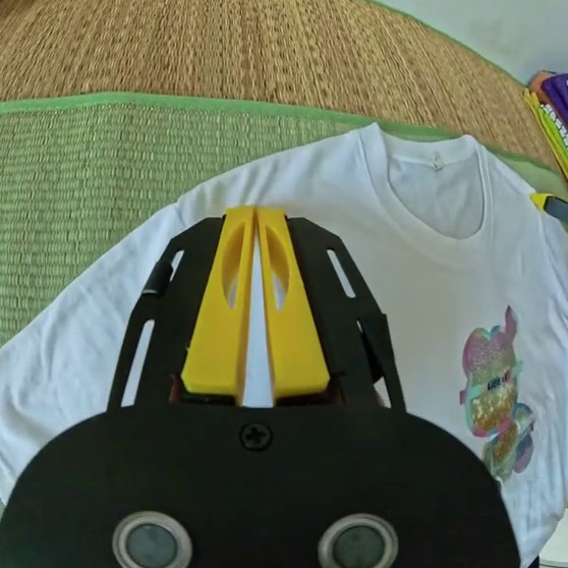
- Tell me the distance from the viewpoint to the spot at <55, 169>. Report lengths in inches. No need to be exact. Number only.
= 6
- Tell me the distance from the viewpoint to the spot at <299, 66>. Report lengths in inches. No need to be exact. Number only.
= 8
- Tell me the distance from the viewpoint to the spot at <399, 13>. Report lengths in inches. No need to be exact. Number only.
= 12
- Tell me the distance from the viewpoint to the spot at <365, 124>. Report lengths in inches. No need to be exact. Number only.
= 9
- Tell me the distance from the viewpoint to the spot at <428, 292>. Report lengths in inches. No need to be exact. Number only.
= 9
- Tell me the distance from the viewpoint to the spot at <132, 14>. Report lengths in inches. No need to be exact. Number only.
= 6
